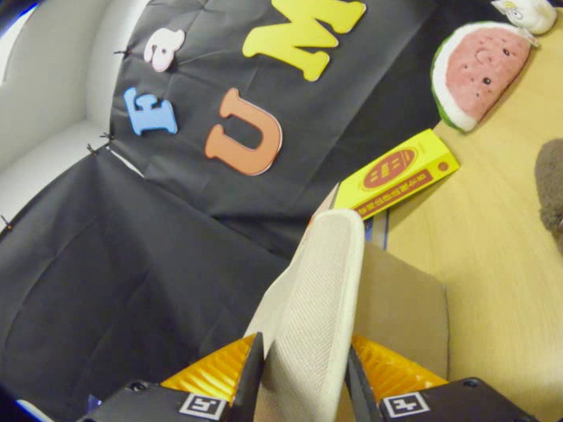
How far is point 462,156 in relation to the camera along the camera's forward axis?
37.1 cm

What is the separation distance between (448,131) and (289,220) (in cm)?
68.6

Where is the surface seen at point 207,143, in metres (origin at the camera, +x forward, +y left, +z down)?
(0.942, 0.293, -0.300)

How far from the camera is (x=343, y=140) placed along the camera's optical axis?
741 mm

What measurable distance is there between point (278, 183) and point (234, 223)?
0.30 meters

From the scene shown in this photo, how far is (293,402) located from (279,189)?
87.3 centimetres

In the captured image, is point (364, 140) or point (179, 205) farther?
point (179, 205)

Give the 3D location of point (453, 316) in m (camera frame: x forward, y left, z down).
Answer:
(0.209, -0.185, 0.134)

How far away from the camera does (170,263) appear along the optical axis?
95.2 cm

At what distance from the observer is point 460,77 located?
0.29 metres

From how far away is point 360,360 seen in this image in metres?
0.10

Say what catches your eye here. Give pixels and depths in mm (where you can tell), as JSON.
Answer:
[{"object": "cream slipper", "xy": [310, 311]}, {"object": "yellow packet", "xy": [397, 172], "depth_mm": 432}, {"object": "pale wooden worktop", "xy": [510, 263], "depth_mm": 176}, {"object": "brown cardboard panel", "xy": [406, 311]}, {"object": "watermelon-slice plush toy", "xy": [481, 74], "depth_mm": 264}, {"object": "small white plush toy", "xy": [526, 8]}]

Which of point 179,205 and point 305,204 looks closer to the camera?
point 305,204

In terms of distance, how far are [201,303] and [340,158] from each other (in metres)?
0.79

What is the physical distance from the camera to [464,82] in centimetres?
29.5

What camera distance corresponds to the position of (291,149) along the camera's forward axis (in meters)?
0.83

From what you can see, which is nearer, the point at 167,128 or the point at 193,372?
the point at 193,372

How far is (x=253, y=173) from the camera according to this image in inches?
37.01
